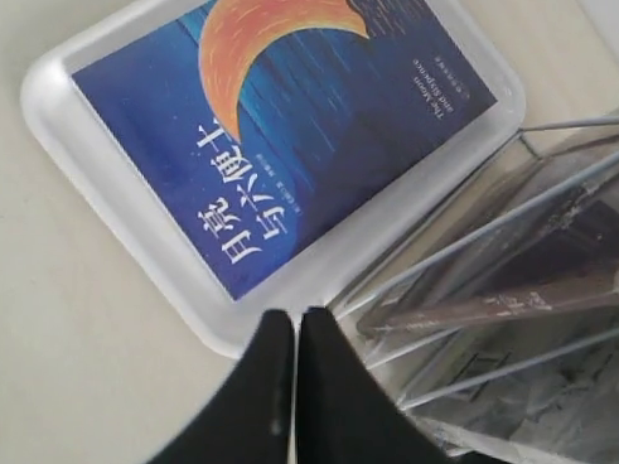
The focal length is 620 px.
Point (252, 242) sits 0.33 metres from the camera.
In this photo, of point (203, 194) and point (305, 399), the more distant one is point (203, 194).
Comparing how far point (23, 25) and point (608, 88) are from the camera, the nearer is point (23, 25).
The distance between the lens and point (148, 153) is 0.32 metres.
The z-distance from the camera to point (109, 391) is 0.31 metres.
